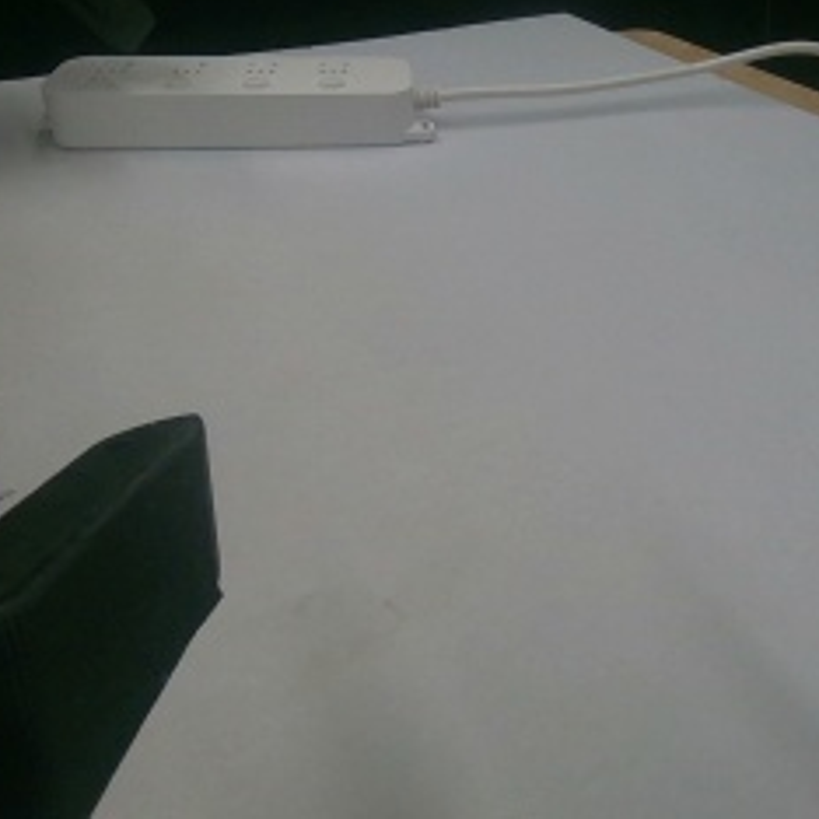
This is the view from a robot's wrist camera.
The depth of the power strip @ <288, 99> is 42 cm.
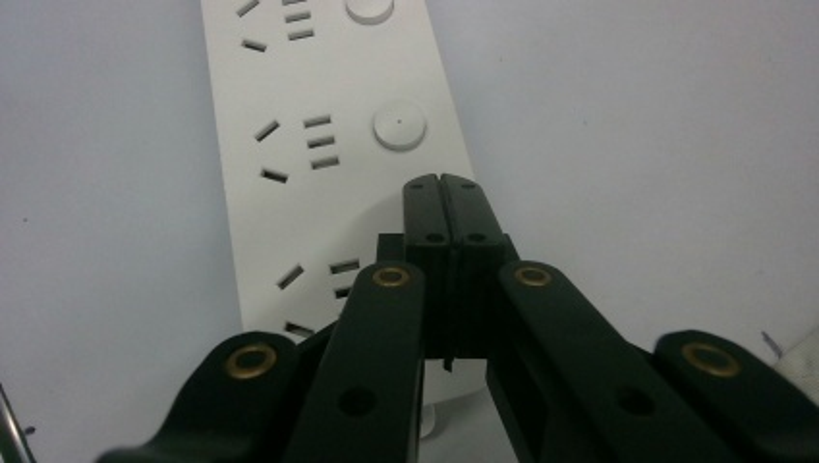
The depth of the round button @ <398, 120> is 12 cm.
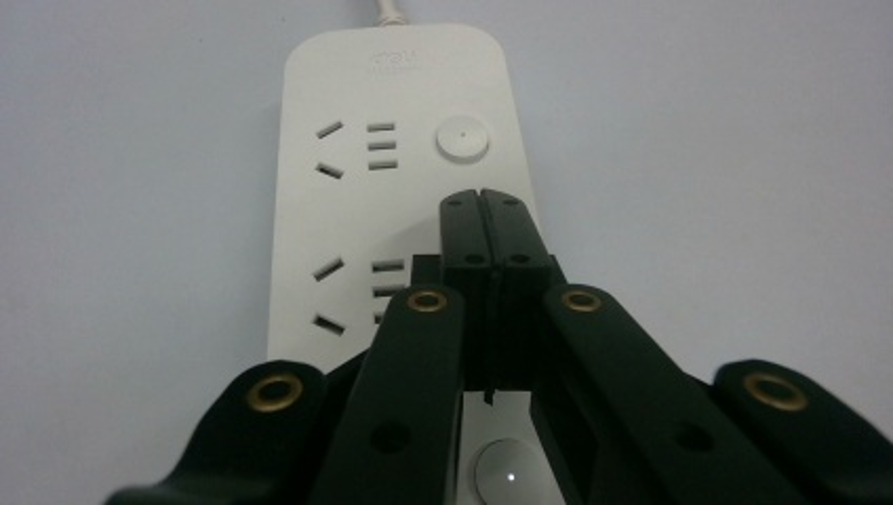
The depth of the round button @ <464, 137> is 13 cm.
